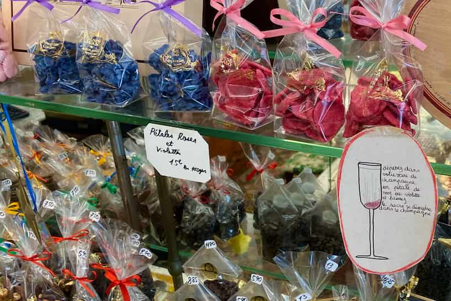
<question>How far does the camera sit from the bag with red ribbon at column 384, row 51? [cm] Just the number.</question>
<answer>90.2</answer>
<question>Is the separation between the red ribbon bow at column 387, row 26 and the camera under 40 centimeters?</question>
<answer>No</answer>
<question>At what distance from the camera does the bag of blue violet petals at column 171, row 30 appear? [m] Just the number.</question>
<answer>1.025</answer>
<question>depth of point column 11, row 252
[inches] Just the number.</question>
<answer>50.3</answer>
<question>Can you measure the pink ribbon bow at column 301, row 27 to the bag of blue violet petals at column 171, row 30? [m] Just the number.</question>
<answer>0.200</answer>
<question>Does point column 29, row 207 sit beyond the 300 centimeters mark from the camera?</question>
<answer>No</answer>
